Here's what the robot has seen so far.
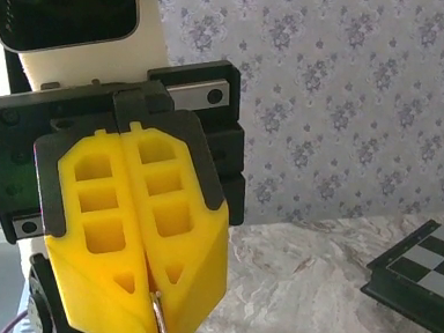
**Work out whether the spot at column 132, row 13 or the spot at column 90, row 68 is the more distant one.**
The spot at column 90, row 68, I'd say.

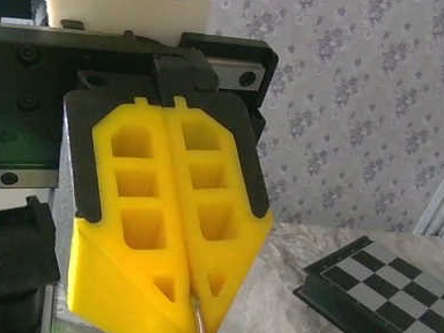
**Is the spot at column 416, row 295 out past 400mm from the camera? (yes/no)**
Yes.

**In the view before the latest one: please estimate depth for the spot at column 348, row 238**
Depth: 723mm.

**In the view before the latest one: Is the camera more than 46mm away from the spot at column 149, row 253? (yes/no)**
Yes.

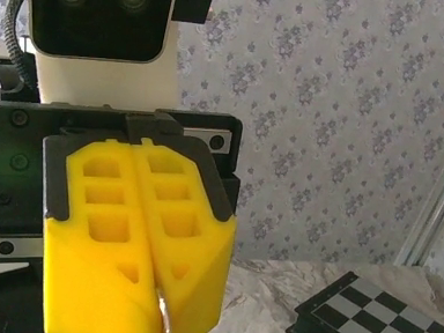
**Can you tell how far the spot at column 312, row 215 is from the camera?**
I'd say 867mm.

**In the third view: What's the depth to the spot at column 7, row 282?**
Roughly 363mm from the viewpoint.

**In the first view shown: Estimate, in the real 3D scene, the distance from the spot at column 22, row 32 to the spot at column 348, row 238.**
They're about 662mm apart.

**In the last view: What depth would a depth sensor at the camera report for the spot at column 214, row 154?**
Somewhere near 185mm.

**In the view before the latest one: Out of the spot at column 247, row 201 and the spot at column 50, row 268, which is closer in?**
Closer: the spot at column 247, row 201

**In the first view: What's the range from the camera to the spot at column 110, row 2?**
It's about 136mm away.

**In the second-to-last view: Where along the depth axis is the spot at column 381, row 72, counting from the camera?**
It's roughly 771mm from the lens.

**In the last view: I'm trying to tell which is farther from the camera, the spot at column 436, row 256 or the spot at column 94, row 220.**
That would be the spot at column 436, row 256.

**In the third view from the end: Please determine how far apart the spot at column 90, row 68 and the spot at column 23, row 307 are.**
roughly 469mm

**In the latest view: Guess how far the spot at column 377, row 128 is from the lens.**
That's 829mm.

